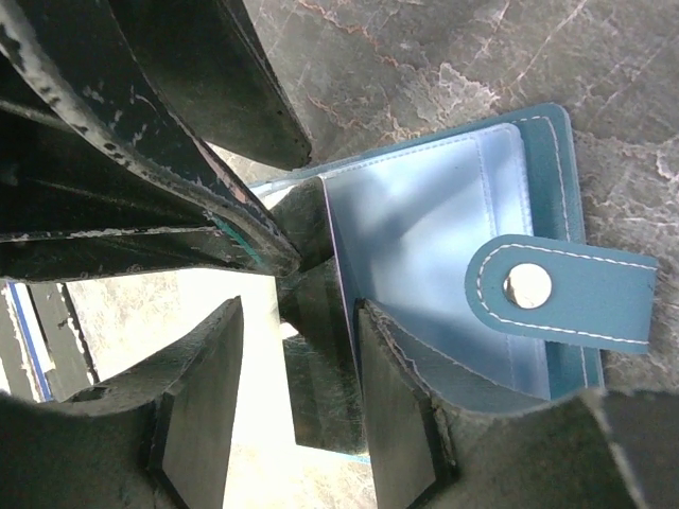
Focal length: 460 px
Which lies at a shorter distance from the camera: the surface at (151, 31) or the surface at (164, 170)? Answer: The surface at (164, 170)
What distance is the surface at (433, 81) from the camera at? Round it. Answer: 5 inches
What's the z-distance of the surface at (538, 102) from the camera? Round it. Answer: 5 inches
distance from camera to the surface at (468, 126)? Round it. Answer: 5 inches
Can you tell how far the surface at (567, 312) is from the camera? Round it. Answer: 4 inches
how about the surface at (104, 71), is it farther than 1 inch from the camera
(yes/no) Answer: Yes
